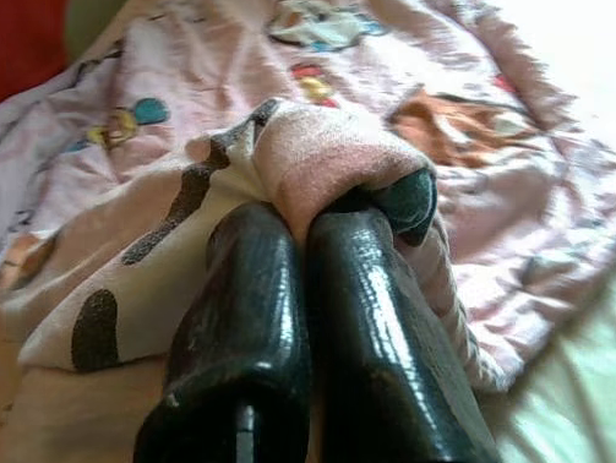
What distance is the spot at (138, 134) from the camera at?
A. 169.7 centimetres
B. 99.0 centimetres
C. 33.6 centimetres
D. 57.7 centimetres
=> D.
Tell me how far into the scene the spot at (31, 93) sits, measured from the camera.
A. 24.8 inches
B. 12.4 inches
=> A.
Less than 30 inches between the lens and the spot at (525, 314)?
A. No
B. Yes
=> B.
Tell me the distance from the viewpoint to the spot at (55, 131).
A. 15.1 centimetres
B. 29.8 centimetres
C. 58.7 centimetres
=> C.
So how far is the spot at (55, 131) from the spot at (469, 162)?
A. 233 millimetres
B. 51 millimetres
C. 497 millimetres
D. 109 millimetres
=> C.
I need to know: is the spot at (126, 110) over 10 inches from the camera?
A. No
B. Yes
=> B.
